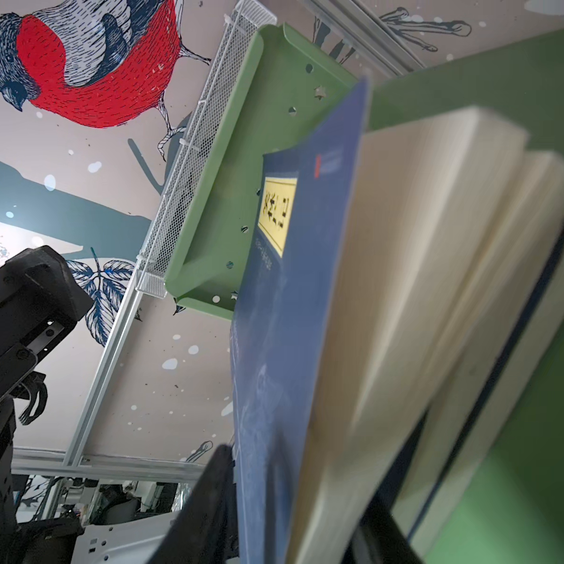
In image terms, the vertical direction the green board at (294, 83) must move to reach the blue cover at (269, 484) is down.
the blue cover at (269, 484) is the destination; in depth from the camera, the green board at (294, 83) goes closer
Horizontally, the gripper falls on this side of the green board at (294, 83) in the photo: left
